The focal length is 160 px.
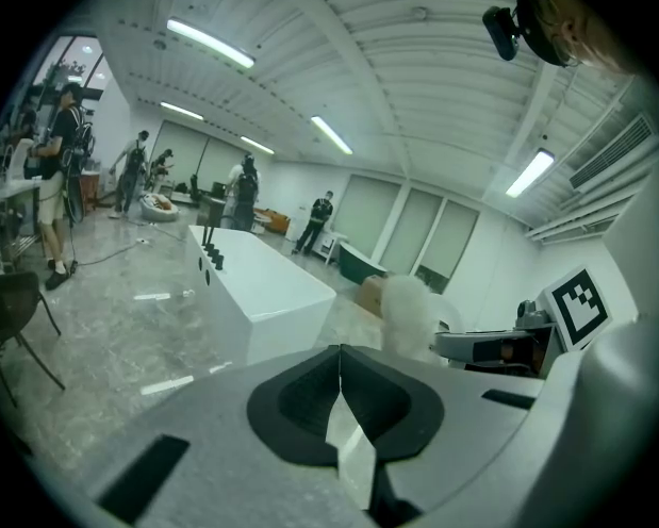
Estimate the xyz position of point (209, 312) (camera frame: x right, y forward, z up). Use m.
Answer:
(-0.838, 0.951, -0.333)

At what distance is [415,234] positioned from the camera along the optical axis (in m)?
3.484

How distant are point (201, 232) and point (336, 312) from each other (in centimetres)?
177.7

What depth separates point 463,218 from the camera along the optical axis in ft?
9.462

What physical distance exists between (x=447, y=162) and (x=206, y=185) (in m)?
7.045

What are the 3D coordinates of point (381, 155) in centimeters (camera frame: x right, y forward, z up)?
(117.1, 318.3, 247.0)

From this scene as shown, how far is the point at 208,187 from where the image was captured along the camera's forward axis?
472.4cm

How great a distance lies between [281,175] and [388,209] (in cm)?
426.1

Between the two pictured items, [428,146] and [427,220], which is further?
[427,220]

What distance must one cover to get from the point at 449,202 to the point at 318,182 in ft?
12.178

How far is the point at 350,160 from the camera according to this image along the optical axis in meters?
3.980

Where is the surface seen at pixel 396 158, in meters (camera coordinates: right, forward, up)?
(1.463, 3.038, 2.349)

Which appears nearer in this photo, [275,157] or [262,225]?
[262,225]

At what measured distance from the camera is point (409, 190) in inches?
136.81

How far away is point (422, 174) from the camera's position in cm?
313.9

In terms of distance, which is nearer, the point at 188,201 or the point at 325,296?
the point at 325,296

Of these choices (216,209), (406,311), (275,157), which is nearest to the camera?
(406,311)

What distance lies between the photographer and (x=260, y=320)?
665 mm

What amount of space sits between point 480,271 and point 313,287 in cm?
366.7

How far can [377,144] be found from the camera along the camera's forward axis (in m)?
2.826

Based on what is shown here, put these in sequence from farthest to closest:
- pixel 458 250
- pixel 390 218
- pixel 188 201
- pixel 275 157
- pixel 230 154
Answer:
pixel 275 157 > pixel 230 154 > pixel 188 201 > pixel 390 218 > pixel 458 250

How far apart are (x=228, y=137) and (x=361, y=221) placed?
5390 millimetres

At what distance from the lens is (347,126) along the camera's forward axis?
257.9 cm
